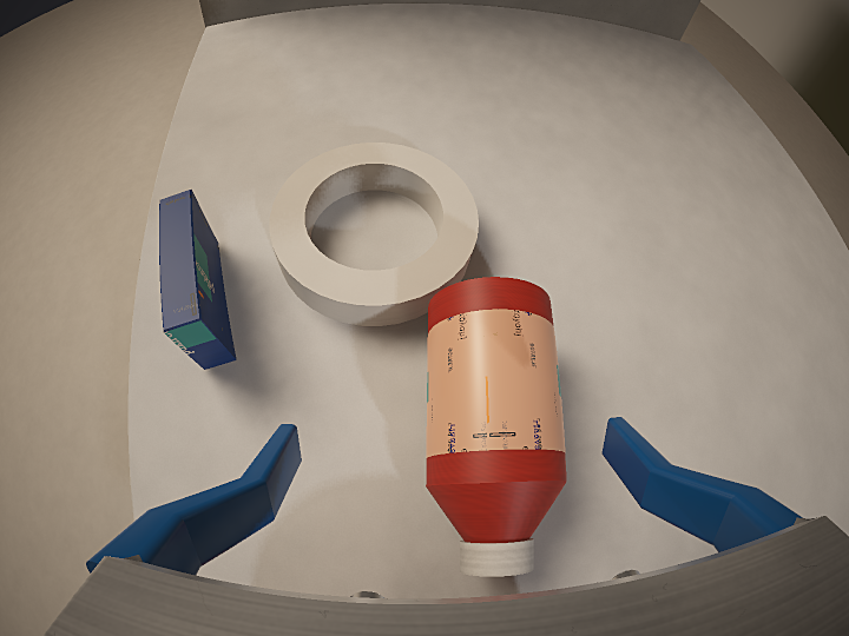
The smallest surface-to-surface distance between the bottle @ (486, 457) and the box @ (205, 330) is 9.6cm.
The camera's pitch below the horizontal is 64°.
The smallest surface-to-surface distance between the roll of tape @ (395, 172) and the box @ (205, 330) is 3.5cm.
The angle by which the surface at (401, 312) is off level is 90°.
